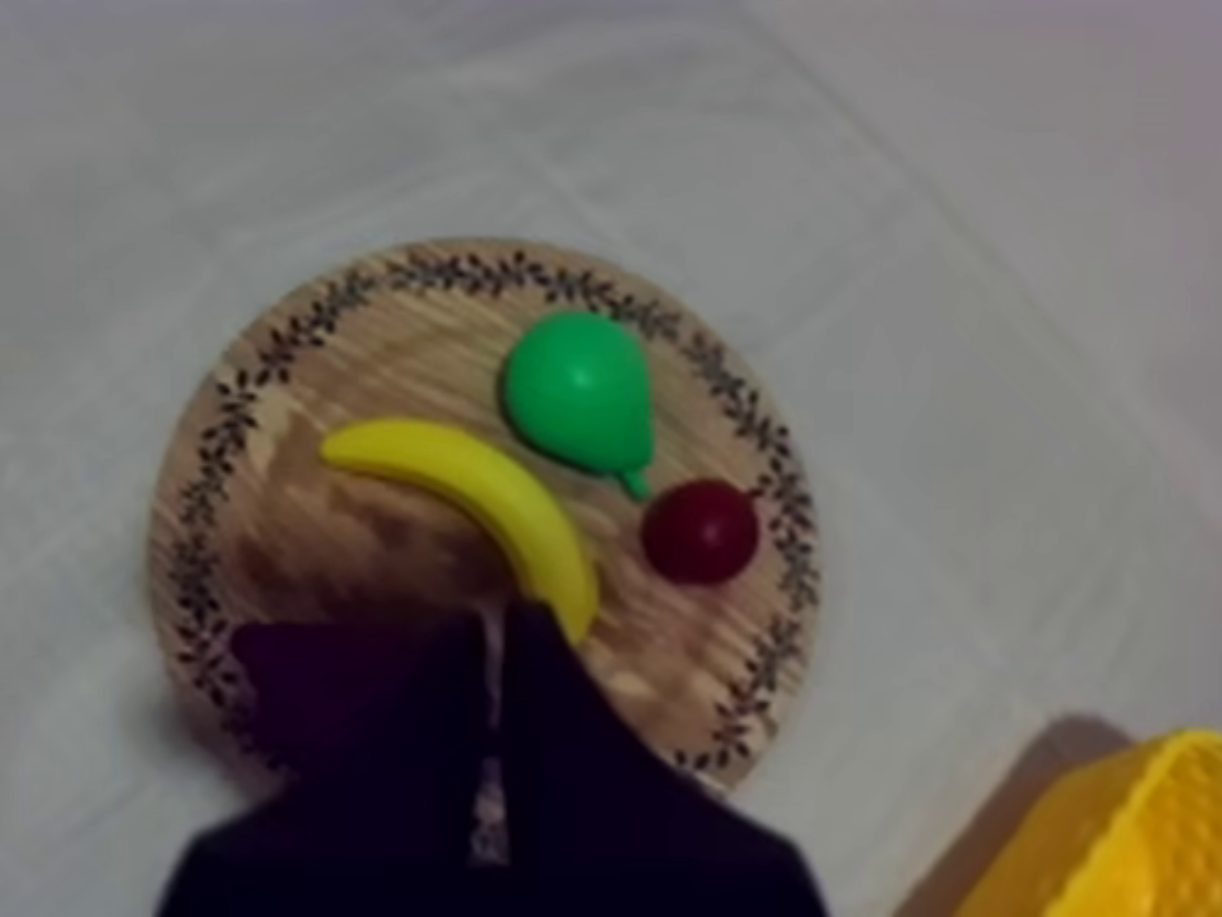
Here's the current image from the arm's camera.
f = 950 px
Which horizontal direction does the small round red fruit at column 698, row 532 take toward the banana in this image, right or left? -> left
Seen from the wrist camera, is moving the small round red fruit at column 698, row 532 toward the round wooden board at column 289, row 540 a move to the right or to the left? -> left
I'm curious, is the small round red fruit at column 698, row 532 wider than 100 mm? Answer yes or no. -> no
